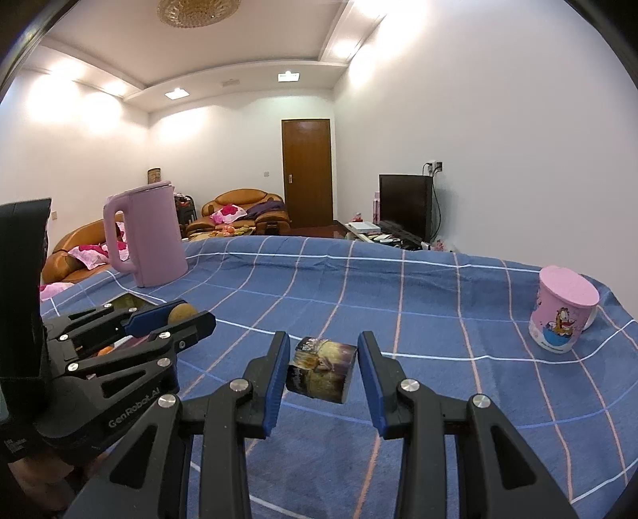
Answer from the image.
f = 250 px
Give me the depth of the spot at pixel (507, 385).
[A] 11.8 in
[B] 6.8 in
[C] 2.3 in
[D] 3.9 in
[B] 6.8 in
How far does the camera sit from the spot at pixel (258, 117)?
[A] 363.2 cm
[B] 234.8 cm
[A] 363.2 cm
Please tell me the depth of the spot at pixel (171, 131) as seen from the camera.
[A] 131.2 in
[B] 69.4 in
[A] 131.2 in
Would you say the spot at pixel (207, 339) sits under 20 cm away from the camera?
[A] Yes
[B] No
[B] No
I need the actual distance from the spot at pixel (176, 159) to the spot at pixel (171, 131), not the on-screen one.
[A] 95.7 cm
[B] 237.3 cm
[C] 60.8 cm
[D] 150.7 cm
[C] 60.8 cm
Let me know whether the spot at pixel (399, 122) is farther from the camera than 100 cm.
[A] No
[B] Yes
[B] Yes
